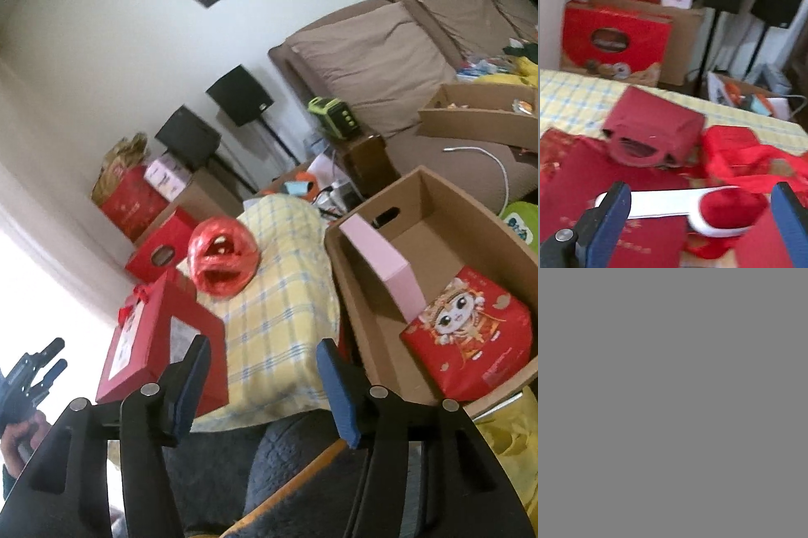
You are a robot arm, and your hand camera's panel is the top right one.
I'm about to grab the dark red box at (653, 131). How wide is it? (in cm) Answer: Approximately 11.8 cm.
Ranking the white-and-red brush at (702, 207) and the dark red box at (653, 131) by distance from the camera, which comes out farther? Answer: The dark red box.
